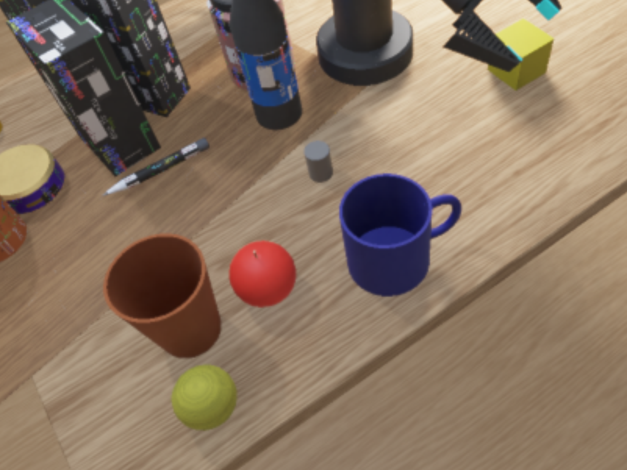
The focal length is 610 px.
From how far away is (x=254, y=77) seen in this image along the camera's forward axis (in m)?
0.700

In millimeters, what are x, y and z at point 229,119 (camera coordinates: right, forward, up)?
(-107, 787, 147)

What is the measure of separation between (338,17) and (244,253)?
339 mm

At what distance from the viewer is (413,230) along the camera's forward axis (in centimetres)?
64.0

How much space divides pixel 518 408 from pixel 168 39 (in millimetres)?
1035

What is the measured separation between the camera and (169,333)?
0.538 m

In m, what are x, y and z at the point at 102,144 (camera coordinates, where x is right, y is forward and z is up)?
(-0.240, 0.714, 0.103)

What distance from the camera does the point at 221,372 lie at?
1.782ft

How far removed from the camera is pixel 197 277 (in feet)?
1.945

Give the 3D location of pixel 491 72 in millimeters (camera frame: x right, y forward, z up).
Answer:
(228, 775, 208)

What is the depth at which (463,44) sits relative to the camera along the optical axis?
0.467m

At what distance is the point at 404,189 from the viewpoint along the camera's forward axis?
1.954ft

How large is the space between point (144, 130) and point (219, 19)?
6.19 inches

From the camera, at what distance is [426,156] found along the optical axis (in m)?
0.710

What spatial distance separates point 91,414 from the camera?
23.02 inches
